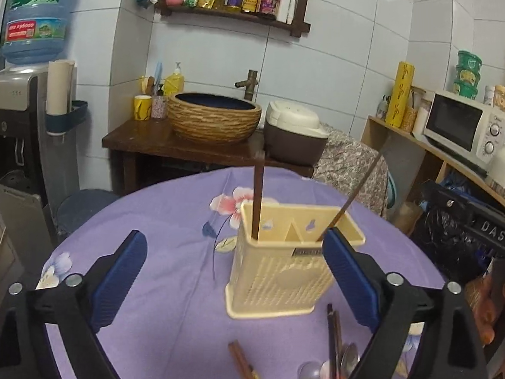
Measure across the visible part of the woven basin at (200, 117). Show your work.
True size ≈ 34.1 cm
Opposite edges: (167, 113), (257, 125)
Apparent size = sqrt((257 - 167)^2 + (125 - 113)^2) = 91 px
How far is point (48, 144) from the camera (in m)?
0.631
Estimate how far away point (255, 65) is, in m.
1.127
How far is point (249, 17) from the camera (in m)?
0.944
